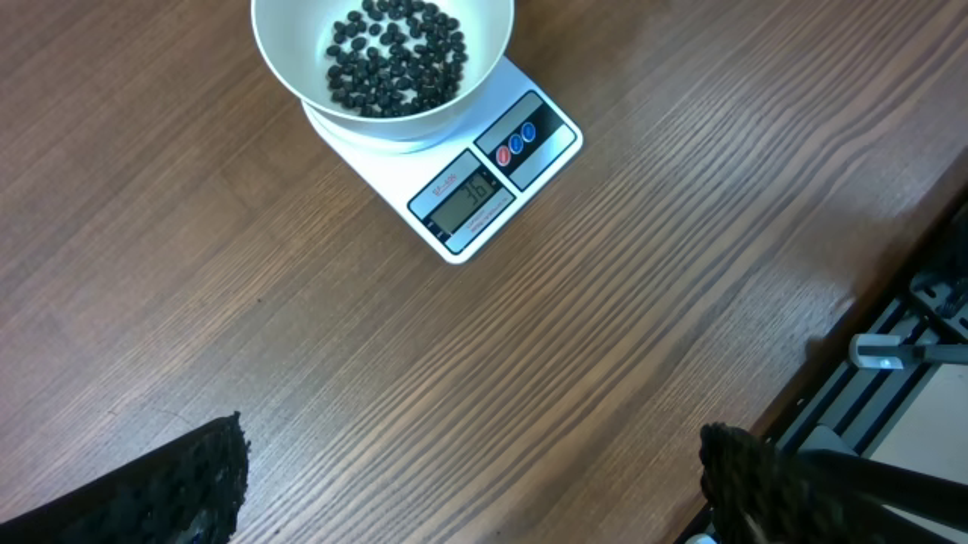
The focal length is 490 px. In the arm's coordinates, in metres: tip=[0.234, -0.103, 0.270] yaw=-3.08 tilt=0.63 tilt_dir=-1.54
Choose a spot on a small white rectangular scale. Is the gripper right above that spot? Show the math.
Small white rectangular scale: pixel (459, 186)
Spot straight below the gripper: (476, 382)
Error right in the image ≈ -0.015 m
Error up in the image ≈ 0.147 m
Image right, in the arm's axes = (cos(yaw), sin(yaw)) = (cos(-3.08), sin(-3.08)) = (-0.998, -0.062)
Image up, in the arm's axes = (-sin(yaw), cos(yaw)) = (0.062, -0.998)
Move = error right × image right + error up × image up = -0.015 × (-0.998, -0.062) + 0.147 × (0.062, -0.998) = (0.024, -0.146) m
Goal = tip + move = (0.234, -0.103) + (0.024, -0.146) = (0.258, -0.249) m
Distance to move = √(0.024² + (-0.146)²) = 0.148 m
Lined up (within 0.02 m)? 0.148 ≥ 0.02, so no
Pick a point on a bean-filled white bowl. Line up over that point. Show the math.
Bean-filled white bowl: pixel (291, 46)
Spot straight below the gripper: (476, 382)
Error right in the image ≈ -0.129 m
Error up in the image ≈ 0.226 m
Image right, in the arm's axes = (cos(yaw), sin(yaw)) = (cos(-3.08), sin(-3.08)) = (-0.998, -0.062)
Image up, in the arm's axes = (-sin(yaw), cos(yaw)) = (0.062, -0.998)
Move = error right × image right + error up × image up = -0.129 × (-0.998, -0.062) + 0.226 × (0.062, -0.998) = (0.143, -0.218) m
Goal = tip + move = (0.234, -0.103) + (0.143, -0.218) = (0.377, -0.321) m
Distance to move = √(0.143² + (-0.218)²) = 0.261 m
Lined up to begin with (within 0.02 m)? 0.261 ≥ 0.02, so no
